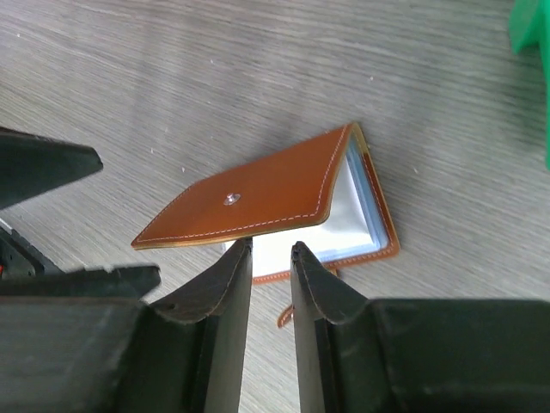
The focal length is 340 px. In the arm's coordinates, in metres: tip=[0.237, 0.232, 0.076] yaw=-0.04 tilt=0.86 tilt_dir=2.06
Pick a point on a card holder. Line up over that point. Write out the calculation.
Card holder: at (314, 193)
Going straight down, the gripper lands at: (321, 222)
Error right in the picture ≈ 0.023 m (measured parallel to the ground, though from here the point appears left of the landing spot)
Error up in the picture ≈ 0.026 m
Picture right, in the arm's axes = (cos(yaw), sin(yaw)) = (cos(-0.04), sin(-0.04)) = (0.999, -0.040)
Picture up, in the arm's axes = (-sin(yaw), cos(yaw)) = (0.040, 0.999)
Move = error right × picture right + error up × picture up = 0.023 × (0.999, -0.040) + 0.026 × (0.040, 0.999) = (0.024, 0.025) m
New position = tip + move = (0.237, 0.232) + (0.024, 0.025) = (0.261, 0.257) m
Distance to move = √(0.024² + 0.025²) = 0.035 m
Lined up before moving (within 0.02 m)? 0.035 ≥ 0.02, so no
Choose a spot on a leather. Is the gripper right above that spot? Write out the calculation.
Leather: at (198, 218)
Going straight down, the gripper lands at: (321, 222)
Error right in the picture ≈ -0.036 m
Error up in the picture ≈ 0.010 m
Picture right, in the arm's axes = (cos(yaw), sin(yaw)) = (cos(-0.04), sin(-0.04)) = (0.999, -0.040)
Picture up, in the arm's axes = (-sin(yaw), cos(yaw)) = (0.040, 0.999)
Move = error right × picture right + error up × picture up = -0.036 × (0.999, -0.040) + 0.010 × (0.040, 0.999) = (-0.036, 0.011) m
New position = tip + move = (0.237, 0.232) + (-0.036, 0.011) = (0.201, 0.243) m
Distance to move = √((-0.036)² + 0.011²) = 0.038 m
Lined up (within 0.02 m)? 0.038 ≥ 0.02, so no
